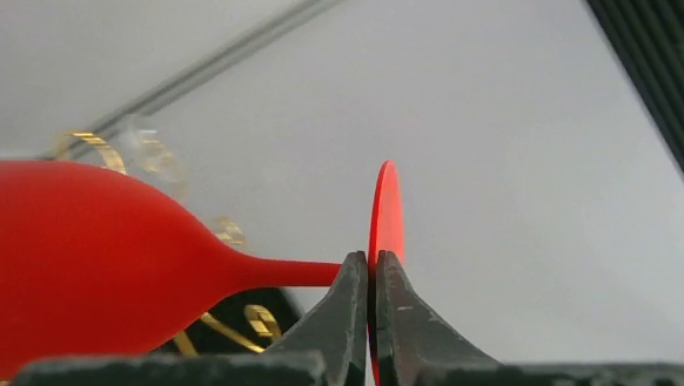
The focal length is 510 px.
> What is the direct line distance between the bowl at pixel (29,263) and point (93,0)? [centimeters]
Roughly 52.3cm.
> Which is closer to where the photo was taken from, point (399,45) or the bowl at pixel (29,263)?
That would be the bowl at pixel (29,263).
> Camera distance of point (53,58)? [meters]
I'd say 0.652m.
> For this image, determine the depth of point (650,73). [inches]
Approximately 103.8in.
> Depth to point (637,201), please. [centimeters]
About 82.8cm.
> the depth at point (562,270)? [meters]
I'd say 0.850m.
